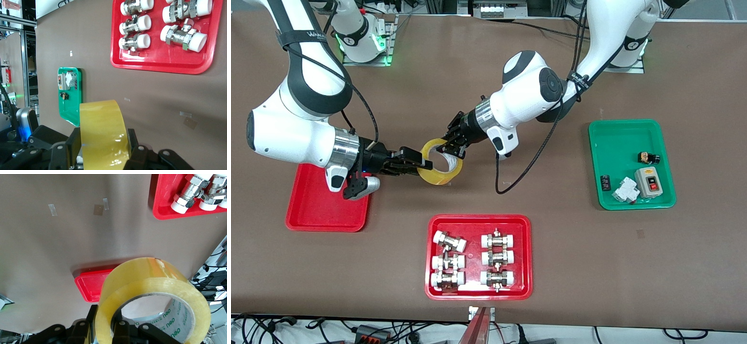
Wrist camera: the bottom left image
Operator: How far is the tape at (x=141, y=276) located from point (x=208, y=181) in mm? Format: JSON
Robot: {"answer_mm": 321}
Operator: farther from camera: point (x=208, y=181) or the tape at (x=141, y=276)? Format: JSON
Robot: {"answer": "point (x=208, y=181)"}
Operator: Can you tell how far point (x=176, y=296) is from the camera in mm? Format: JSON
Robot: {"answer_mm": 114}
Operator: point (x=203, y=287) further from lens than point (x=100, y=274)
Format: JSON
Robot: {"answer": true}
